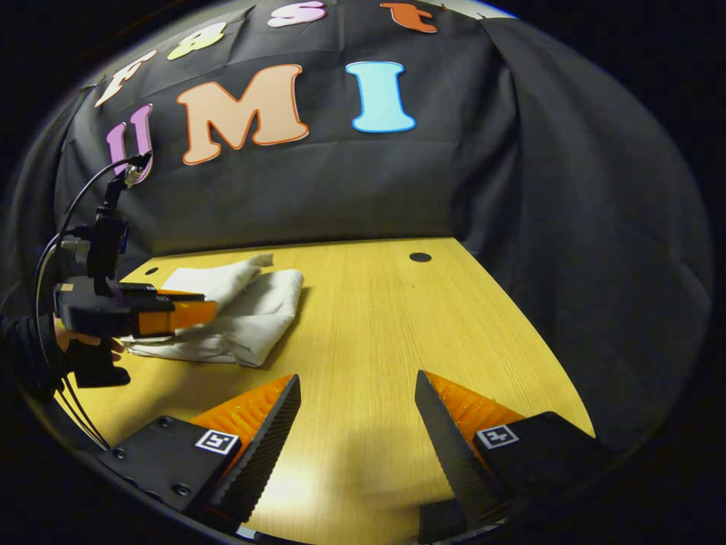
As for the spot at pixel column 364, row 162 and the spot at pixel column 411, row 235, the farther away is the spot at pixel column 411, row 235.
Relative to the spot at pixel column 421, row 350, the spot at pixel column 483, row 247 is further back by 38 cm.
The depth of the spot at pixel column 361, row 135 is 54 cm.
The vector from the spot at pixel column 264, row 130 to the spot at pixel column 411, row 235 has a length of 54 cm.
